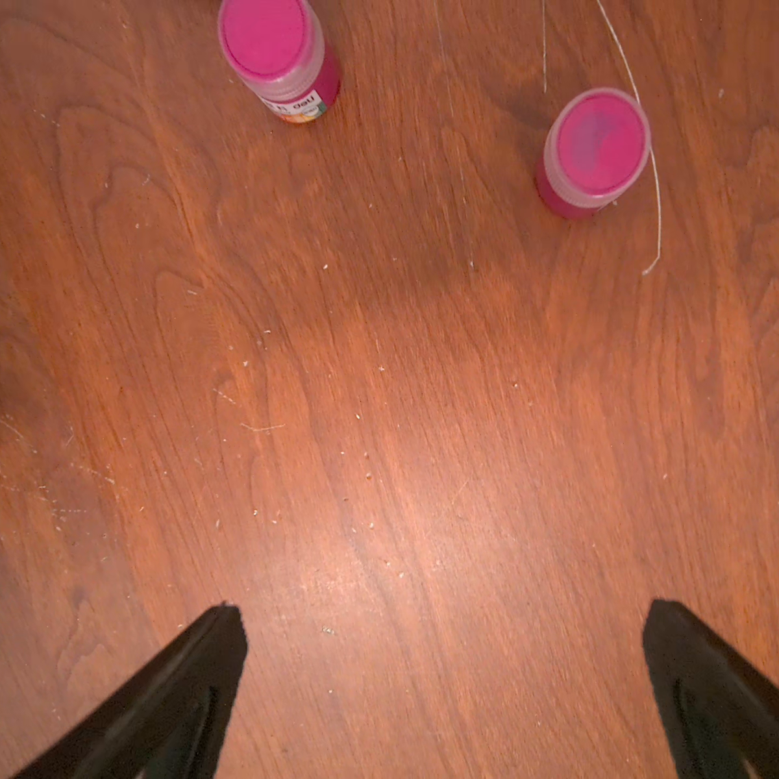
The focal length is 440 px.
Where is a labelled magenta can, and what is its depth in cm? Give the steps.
Position in the image: (280, 55)
Opposite edges: (238, 73), (323, 35)
Apparent size = √((323 − 238)² + (73 − 35)²) = 93 px
Real size ≈ 3.2 cm
Depth = focal length × real size ÷ apparent size = 440 × 3.2 ÷ 93 = 15.1 cm
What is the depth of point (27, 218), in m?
0.191
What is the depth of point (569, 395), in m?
0.193
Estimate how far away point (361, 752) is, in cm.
22.2
